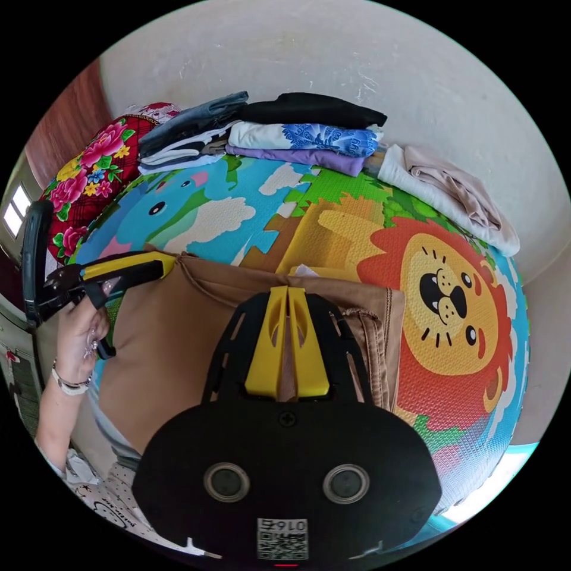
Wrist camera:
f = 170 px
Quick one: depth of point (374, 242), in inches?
9.9
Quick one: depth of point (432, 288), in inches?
8.3
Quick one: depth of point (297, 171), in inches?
14.1
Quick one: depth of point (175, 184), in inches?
14.6
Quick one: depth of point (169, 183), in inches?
15.0
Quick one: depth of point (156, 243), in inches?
10.7
